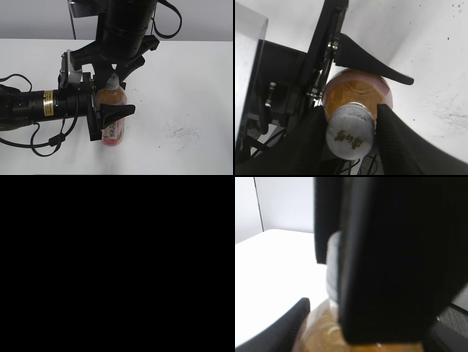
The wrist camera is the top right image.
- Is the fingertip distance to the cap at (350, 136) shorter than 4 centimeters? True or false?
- true
